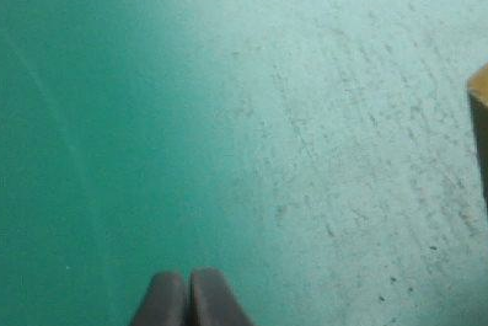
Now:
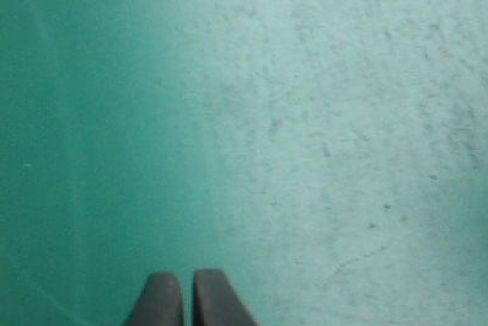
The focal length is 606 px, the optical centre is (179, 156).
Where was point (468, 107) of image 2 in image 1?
[457, 178]
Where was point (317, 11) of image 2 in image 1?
[308, 105]
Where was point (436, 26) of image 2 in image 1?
[417, 107]
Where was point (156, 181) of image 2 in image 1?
[177, 274]
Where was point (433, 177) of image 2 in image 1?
[432, 247]
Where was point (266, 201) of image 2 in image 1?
[279, 283]
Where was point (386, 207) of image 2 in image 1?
[392, 280]
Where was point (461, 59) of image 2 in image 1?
[445, 135]
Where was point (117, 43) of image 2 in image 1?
[133, 152]
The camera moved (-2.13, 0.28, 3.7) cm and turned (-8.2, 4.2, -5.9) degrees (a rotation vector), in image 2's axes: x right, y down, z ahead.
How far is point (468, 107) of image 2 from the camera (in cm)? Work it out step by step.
Same point in image 1: (457, 178)
Lens distortion: small
Without the rotation = (457, 178) rotated by (8.2, -4.2, 5.9) degrees = (406, 117)
Disparity in x = 406 - 468 = -62 px
Pixels from centre = 406 - 179 = 227 px
Depth = (focal length × move right - pixels from centre × move ahead) / disparity = (606 × (-2.13) - 227 × 3.7) / (-62) = (-1290.78 - 839.9) / (-62) = -2130.68 / (-62) = 34.4 cm
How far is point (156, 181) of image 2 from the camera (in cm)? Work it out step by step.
Same point in image 1: (177, 274)
Lens distortion: small
Without the rotation = (177, 274) rotated by (8.2, -4.2, 5.9) degrees = (125, 183)
Disparity in x = 125 - 156 = -31 px
Pixels from centre = 125 - 179 = -54 px
Depth = (focal length × move right - pixels from centre × move ahead) / disparity = (606 × (-2.13) - (-54) × 3.7) / (-31) = (-1290.78 - (-199.8)) / (-31) = -1090.98 / (-31) = 35.2 cm
